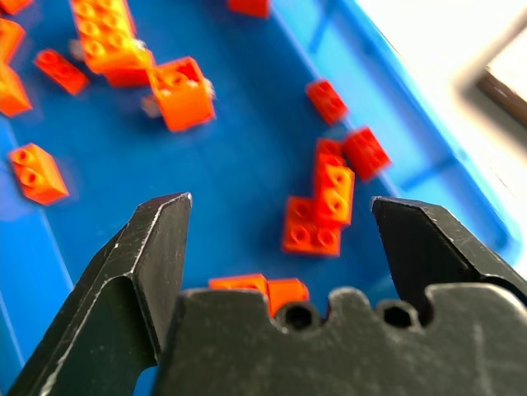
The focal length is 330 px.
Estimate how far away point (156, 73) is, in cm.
19.8
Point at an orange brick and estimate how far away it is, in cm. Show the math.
Location: (35, 169)
Edge pixels: (25, 146), (50, 203)
Size in pixels = sqrt((50 - 25)^2 + (203 - 146)^2) = 62 px
Real size: about 3.5 cm
Distance = focal length * real size / size in pixels = 330 * 3.5 / 62 = 18.6 cm
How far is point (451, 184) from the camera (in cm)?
17.1
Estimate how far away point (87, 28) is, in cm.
19.7
